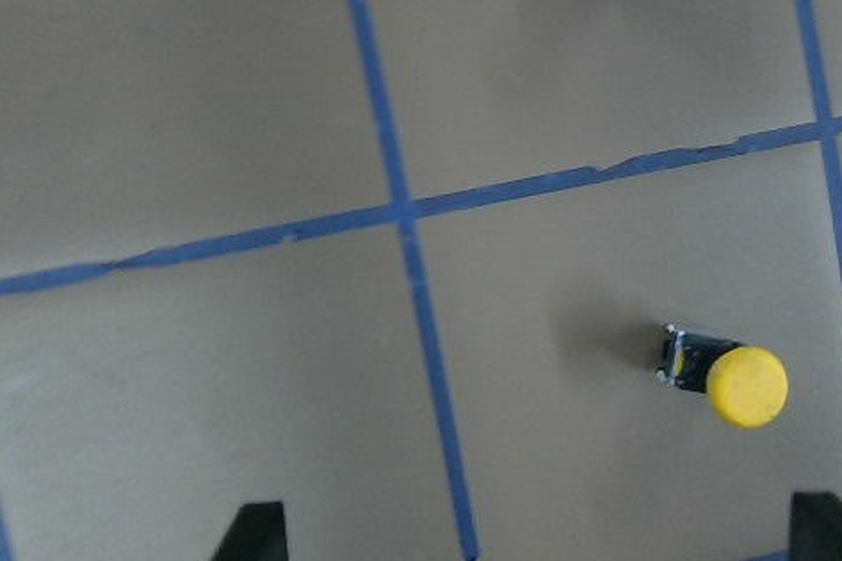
How much further along its pointing direction must the tool tip go to reach the level of the yellow cap? -> 21.0cm
sideways move needed to align with the yellow cap? -> 11.1cm to the right
